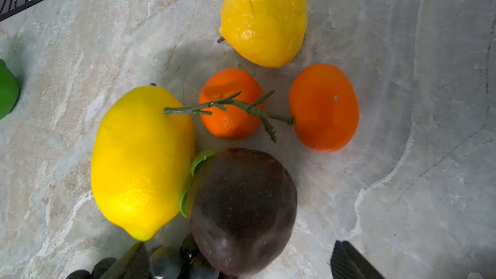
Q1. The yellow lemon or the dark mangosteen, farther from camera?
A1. From the camera's viewpoint, the farther of the yellow lemon and the dark mangosteen is the yellow lemon.

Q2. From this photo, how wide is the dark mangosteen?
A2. The physical width of the dark mangosteen comes out to 5.4 centimeters.

